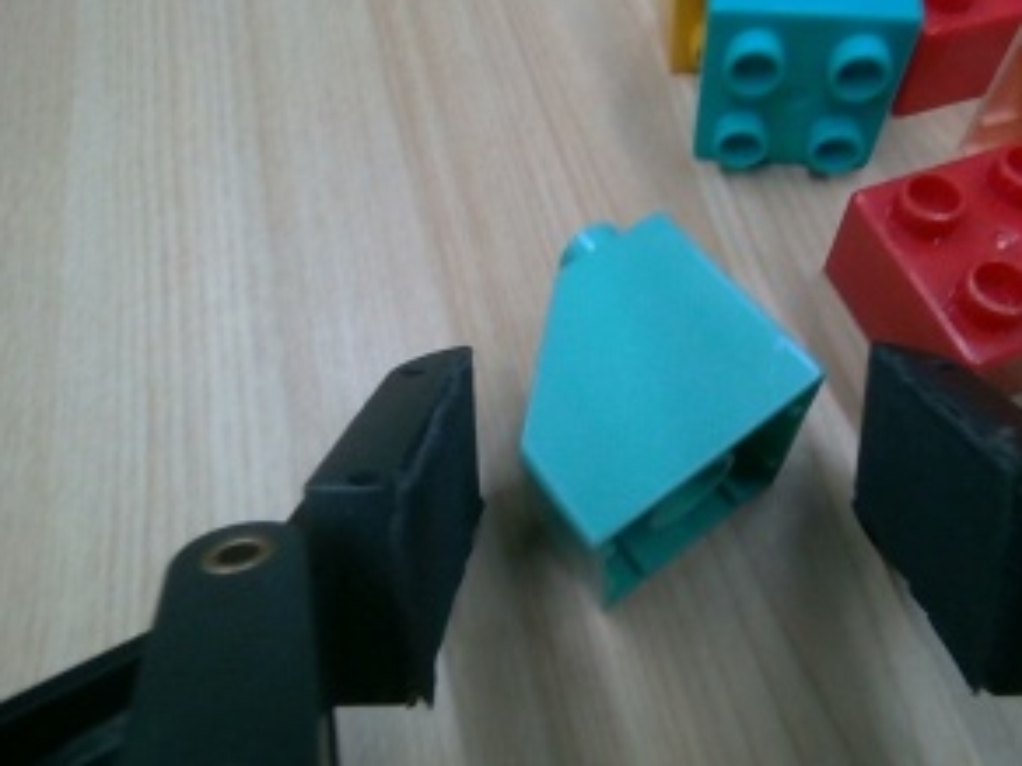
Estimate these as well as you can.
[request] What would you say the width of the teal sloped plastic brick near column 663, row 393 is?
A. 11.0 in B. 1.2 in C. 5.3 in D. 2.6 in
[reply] B. 1.2 in
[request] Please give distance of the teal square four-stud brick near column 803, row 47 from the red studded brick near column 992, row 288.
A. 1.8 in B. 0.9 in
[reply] A. 1.8 in
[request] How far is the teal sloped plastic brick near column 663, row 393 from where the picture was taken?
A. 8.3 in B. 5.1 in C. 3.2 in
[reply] C. 3.2 in
